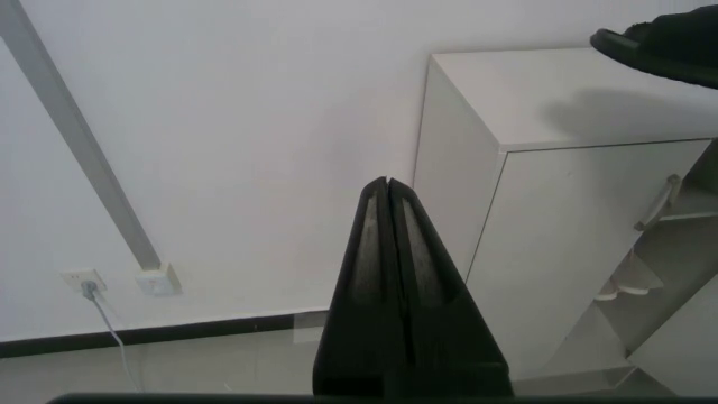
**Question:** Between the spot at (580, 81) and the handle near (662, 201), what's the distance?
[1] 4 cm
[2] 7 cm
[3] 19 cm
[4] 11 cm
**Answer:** [3]

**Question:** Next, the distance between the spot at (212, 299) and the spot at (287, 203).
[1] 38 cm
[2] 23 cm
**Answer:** [1]

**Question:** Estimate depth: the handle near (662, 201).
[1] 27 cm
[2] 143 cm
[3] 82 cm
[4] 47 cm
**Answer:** [4]

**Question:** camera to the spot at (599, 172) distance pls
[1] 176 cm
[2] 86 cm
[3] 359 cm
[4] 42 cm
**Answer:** [4]

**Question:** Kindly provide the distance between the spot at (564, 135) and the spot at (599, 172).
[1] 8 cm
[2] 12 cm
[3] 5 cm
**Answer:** [1]

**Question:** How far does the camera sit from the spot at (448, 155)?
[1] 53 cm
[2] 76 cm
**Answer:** [1]

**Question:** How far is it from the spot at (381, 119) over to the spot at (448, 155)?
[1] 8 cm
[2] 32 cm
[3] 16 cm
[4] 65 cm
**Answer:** [3]

